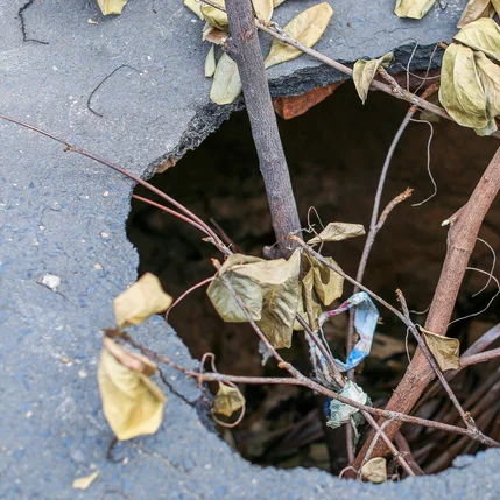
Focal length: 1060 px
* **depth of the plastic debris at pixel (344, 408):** 106 cm
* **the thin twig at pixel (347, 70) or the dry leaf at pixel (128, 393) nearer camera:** the dry leaf
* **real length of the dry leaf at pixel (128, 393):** 8 cm
